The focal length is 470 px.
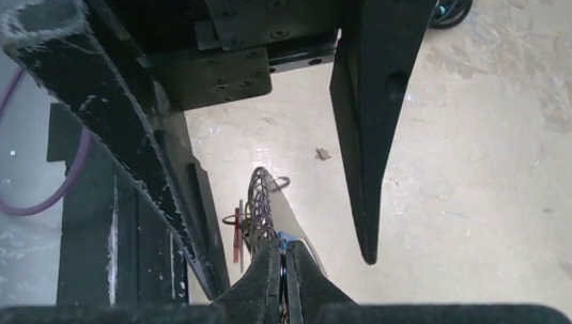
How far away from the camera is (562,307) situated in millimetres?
442

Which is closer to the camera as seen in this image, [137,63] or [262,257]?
[262,257]

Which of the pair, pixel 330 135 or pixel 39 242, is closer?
pixel 39 242

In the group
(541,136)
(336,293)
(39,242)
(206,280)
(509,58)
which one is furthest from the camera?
(509,58)

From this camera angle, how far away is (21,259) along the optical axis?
1.369 ft

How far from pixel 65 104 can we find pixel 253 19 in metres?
0.057

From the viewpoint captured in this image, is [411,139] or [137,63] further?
[411,139]

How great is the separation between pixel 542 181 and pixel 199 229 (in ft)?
1.471

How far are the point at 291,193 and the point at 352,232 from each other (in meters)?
0.071

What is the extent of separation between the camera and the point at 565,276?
0.454 m

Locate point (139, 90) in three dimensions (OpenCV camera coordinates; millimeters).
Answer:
(-42, -20, 132)

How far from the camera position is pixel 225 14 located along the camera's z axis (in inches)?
5.12

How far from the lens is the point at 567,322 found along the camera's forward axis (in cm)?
3.4

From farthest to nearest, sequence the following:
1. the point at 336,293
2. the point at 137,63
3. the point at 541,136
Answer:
the point at 541,136, the point at 137,63, the point at 336,293

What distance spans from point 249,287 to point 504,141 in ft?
1.595

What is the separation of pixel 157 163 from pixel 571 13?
63.5cm

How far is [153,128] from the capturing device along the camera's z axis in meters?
0.138

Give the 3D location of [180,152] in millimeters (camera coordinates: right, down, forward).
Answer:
(-36, -3, 157)

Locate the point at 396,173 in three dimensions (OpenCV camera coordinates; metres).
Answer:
(0.115, 0.012, 0.483)

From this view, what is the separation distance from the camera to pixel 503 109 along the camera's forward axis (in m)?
0.524

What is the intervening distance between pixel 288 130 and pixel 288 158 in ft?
0.105

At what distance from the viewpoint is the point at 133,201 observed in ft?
1.467

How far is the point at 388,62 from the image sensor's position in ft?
0.423
